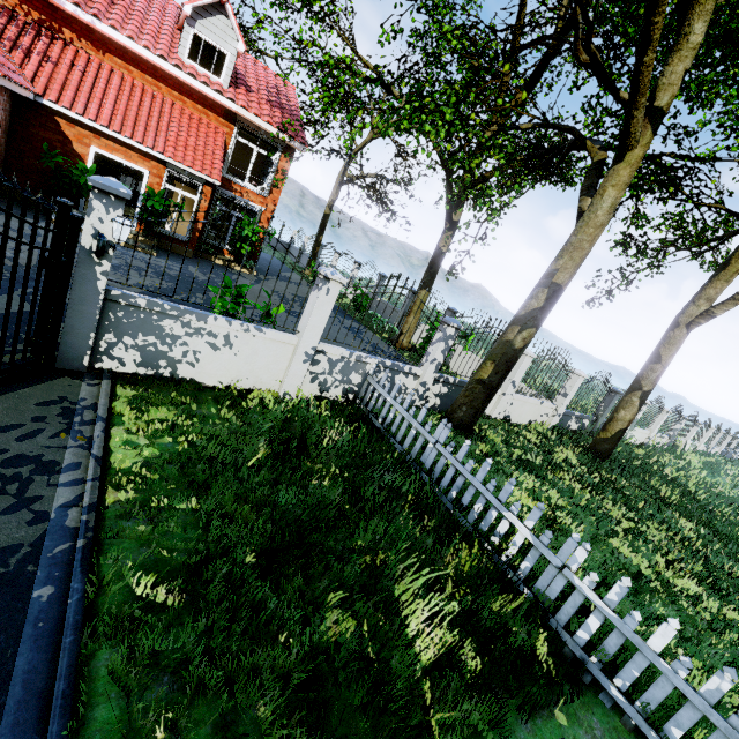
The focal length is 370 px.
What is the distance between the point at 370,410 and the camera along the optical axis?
764 centimetres

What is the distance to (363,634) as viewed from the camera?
341 cm

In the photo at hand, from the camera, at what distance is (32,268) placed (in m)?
7.76

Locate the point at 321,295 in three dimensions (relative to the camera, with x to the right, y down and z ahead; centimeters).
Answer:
(-84, -131, 651)

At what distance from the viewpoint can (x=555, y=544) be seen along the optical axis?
5.46m

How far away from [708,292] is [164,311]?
1238 centimetres

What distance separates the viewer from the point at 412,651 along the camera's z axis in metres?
3.29

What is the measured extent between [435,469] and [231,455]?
3.15 metres

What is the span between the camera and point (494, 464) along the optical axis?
7504 millimetres

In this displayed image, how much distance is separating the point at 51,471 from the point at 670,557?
968 centimetres

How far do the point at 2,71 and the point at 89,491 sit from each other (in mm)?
10992

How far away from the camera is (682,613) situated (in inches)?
204

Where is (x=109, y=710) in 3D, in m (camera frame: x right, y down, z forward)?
(-1.60, 2.09, 2.26)

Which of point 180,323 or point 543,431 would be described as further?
point 543,431

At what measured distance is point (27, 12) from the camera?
472 inches

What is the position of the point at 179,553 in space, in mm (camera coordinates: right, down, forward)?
(-1752, 1699, 3408)

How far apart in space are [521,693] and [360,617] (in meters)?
1.66

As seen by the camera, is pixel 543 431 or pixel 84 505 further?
pixel 543 431

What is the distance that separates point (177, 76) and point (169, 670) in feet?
61.0

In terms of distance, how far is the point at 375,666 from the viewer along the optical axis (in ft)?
9.79

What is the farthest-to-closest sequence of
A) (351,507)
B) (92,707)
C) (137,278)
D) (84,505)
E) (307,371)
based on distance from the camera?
(137,278), (307,371), (351,507), (84,505), (92,707)

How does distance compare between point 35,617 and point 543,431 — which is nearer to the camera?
point 35,617

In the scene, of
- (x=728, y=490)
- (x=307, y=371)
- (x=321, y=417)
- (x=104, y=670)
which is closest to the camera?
(x=104, y=670)
